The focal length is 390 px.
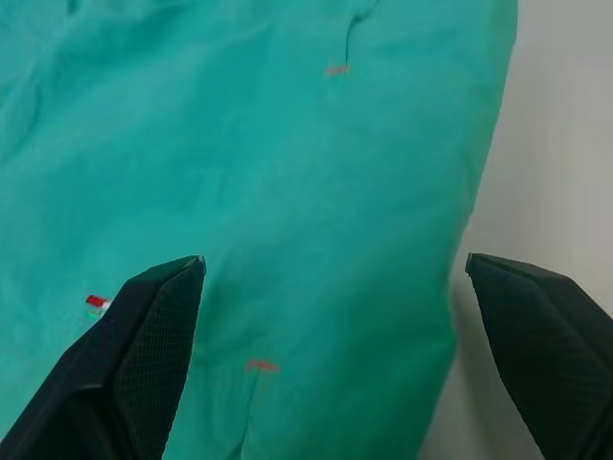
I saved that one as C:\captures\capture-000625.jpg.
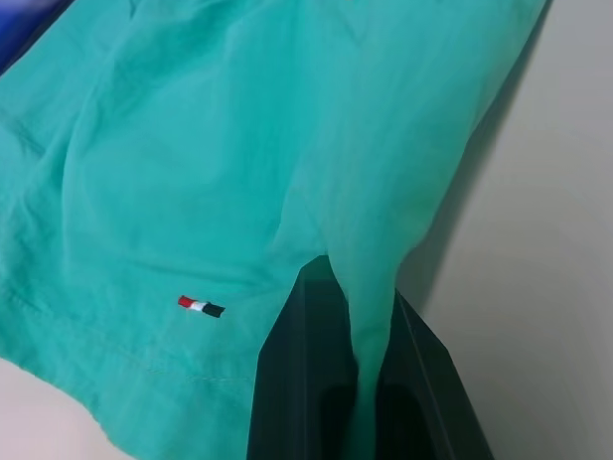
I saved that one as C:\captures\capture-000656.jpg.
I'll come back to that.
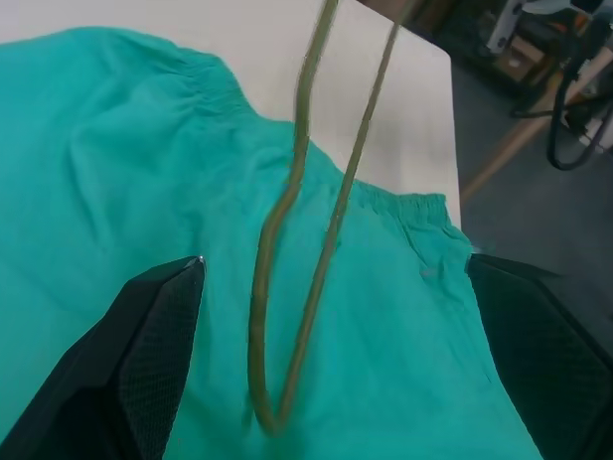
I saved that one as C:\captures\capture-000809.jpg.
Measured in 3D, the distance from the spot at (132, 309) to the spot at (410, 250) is 0.216 m.
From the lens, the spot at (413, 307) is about 0.227 m away.
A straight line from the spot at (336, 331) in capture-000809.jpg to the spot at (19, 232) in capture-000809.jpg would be 0.150 m long.
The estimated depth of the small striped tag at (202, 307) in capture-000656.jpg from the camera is 0.109 m.
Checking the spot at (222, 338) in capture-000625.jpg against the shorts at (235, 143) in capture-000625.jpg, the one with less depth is the spot at (222, 338) in capture-000625.jpg.
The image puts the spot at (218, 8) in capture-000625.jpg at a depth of 0.170 m.
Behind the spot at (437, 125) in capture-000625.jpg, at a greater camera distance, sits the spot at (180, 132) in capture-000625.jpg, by 0.026 m.
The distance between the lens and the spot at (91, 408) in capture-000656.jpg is 0.113 m.
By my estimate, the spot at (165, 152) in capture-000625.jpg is 0.138 m from the camera.
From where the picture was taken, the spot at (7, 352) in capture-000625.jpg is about 0.124 m away.
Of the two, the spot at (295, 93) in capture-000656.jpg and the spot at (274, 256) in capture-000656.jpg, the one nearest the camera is the spot at (274, 256) in capture-000656.jpg.
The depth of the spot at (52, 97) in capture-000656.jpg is 0.210 m.
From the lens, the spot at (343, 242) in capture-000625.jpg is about 0.104 m away.
